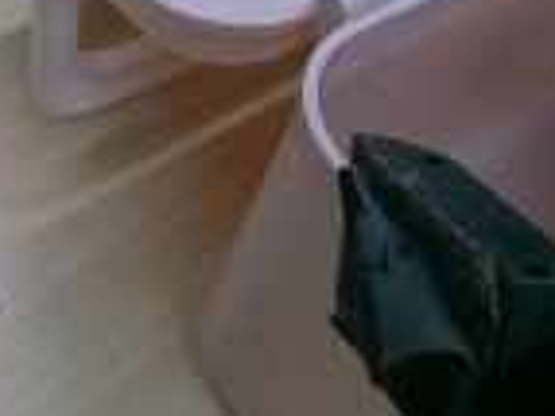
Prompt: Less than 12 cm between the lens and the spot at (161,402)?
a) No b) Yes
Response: a)

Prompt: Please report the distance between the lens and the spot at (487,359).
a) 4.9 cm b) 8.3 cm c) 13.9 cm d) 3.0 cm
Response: b)

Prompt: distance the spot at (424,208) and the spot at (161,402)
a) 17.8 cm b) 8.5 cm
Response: a)

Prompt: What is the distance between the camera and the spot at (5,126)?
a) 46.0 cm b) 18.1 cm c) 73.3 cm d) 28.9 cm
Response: d)

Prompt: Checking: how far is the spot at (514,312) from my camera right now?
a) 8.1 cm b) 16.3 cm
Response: a)

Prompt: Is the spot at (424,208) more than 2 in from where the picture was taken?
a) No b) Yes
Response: b)

